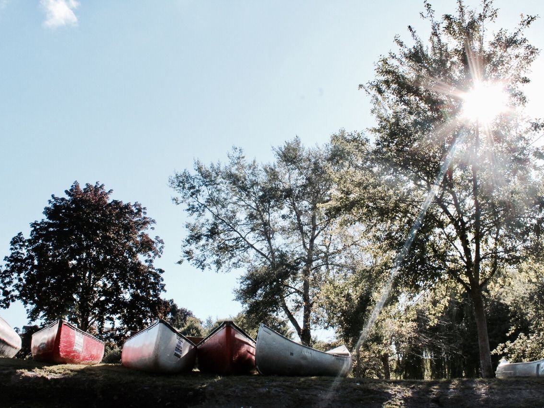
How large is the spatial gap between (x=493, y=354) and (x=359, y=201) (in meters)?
22.5

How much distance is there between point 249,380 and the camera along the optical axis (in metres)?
11.0

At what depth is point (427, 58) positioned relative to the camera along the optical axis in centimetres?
1699

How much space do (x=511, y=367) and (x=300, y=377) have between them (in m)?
9.13

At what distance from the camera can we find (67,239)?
23.9m

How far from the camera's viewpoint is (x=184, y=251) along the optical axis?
89.4ft

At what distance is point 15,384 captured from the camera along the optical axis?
34.0 ft

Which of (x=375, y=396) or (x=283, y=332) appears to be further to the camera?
(x=283, y=332)

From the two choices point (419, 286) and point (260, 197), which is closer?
point (419, 286)

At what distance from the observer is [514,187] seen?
13936 millimetres

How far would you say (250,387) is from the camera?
10309 mm

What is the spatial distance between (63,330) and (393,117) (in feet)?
47.9

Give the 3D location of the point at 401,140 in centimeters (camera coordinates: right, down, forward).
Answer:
(506, -247, 1606)

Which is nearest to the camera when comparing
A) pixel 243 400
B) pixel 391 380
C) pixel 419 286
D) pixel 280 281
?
pixel 243 400

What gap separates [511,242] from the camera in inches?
579

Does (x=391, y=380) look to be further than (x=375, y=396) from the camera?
Yes

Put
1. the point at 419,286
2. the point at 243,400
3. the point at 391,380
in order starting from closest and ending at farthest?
the point at 243,400
the point at 391,380
the point at 419,286

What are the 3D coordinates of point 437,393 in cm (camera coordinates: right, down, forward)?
(399, 457, 988)

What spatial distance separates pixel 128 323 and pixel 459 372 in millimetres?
26902

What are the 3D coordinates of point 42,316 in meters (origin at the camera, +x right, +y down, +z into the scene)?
(-12.76, 6.29, 23.25)

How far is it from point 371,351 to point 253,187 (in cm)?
1292

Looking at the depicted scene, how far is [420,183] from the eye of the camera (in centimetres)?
1648

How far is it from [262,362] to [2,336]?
8540 mm
